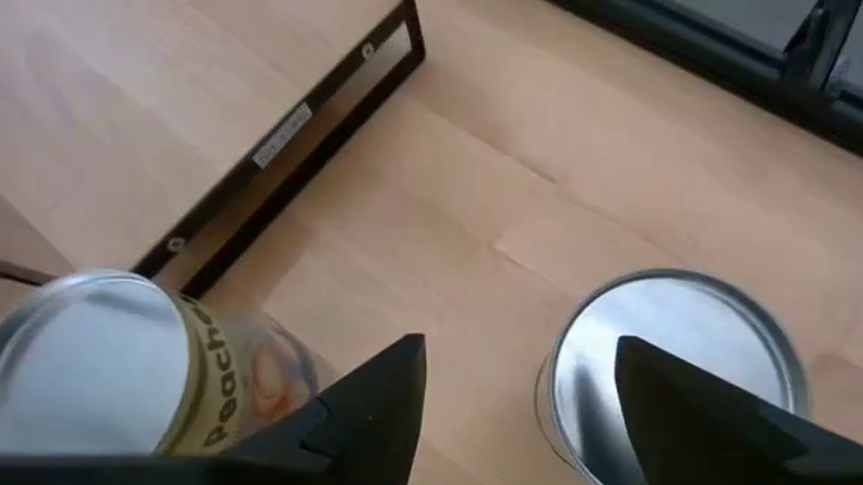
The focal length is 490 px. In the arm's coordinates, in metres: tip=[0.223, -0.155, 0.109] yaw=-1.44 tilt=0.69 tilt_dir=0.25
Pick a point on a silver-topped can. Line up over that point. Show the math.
Silver-topped can: pixel (694, 326)
Going straight down, the gripper lands at: (529, 397)
Offset right in the image ≈ 0.050 m
Offset up in the image ≈ 0.014 m
Image right, in the arm's axes = (cos(yaw), sin(yaw)) = (cos(-1.44), sin(-1.44)) = (0.130, -0.991)
Image up, in the arm's axes = (-sin(yaw), cos(yaw)) = (0.991, 0.130)
Move = offset right × image right + offset up × image up = 0.050 × (0.130, -0.991) + 0.014 × (0.991, 0.130) = (0.020, -0.048) m
Target = tip + move = (0.223, -0.155) + (0.020, -0.048) = (0.243, -0.203) m
Distance to move = √(0.020² + (-0.048)²) = 0.052 m
Lined up already (within 0.02 m)? 0.052 ≥ 0.02, so no
